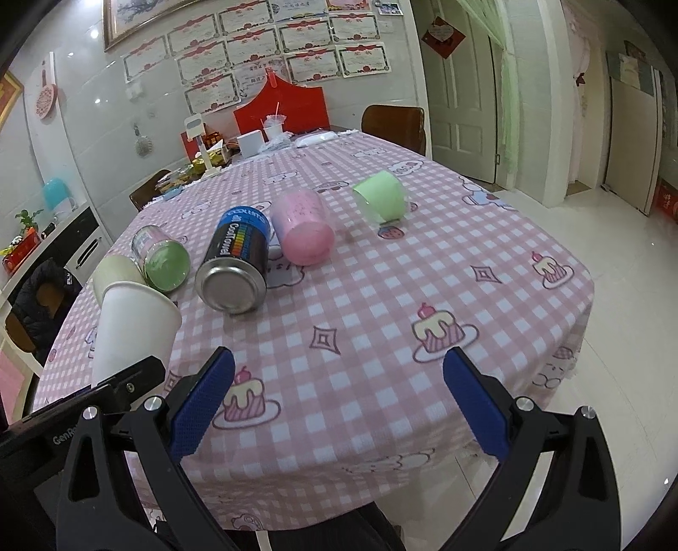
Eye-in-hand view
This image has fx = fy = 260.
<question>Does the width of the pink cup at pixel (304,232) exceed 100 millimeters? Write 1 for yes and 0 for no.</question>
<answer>0</answer>
